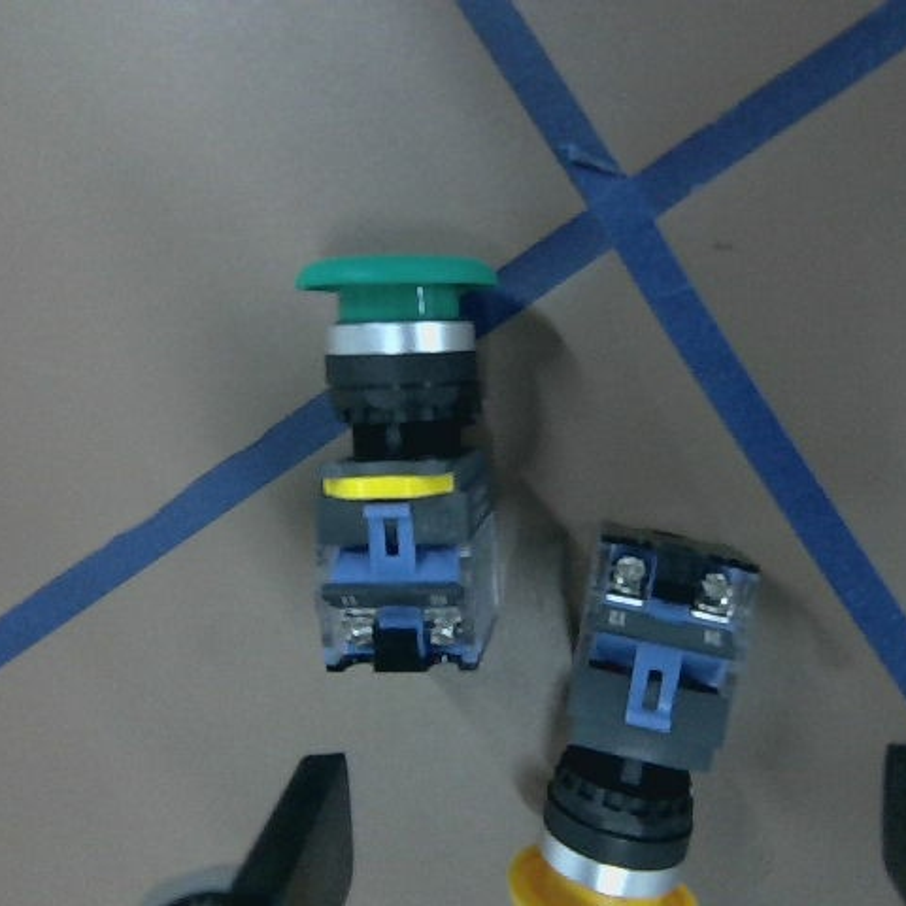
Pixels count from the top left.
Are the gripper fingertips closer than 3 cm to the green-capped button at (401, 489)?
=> no
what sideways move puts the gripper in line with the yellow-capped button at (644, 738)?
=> 0.6 cm right
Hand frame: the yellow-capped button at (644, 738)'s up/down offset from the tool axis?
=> 0.6 cm up
